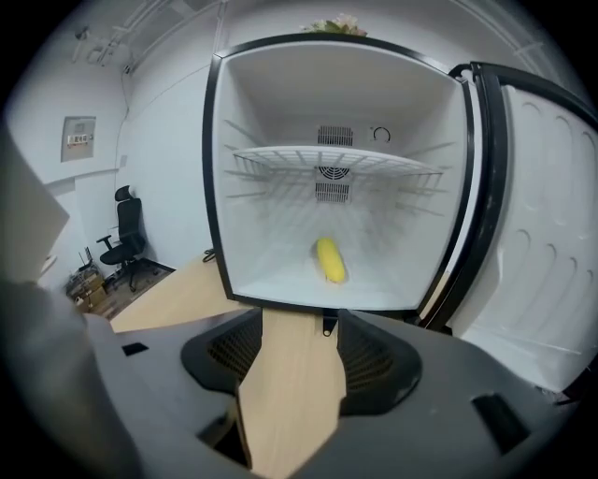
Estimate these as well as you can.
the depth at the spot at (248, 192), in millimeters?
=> Roughly 273 mm from the viewpoint.
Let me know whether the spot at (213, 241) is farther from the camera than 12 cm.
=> Yes
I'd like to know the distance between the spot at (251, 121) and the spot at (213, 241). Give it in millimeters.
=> Around 246 mm.
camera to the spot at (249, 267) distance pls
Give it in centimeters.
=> Its depth is about 29.6 cm.
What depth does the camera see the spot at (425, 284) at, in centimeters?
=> 20.6 cm or so.
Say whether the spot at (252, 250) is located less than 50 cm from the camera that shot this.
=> Yes
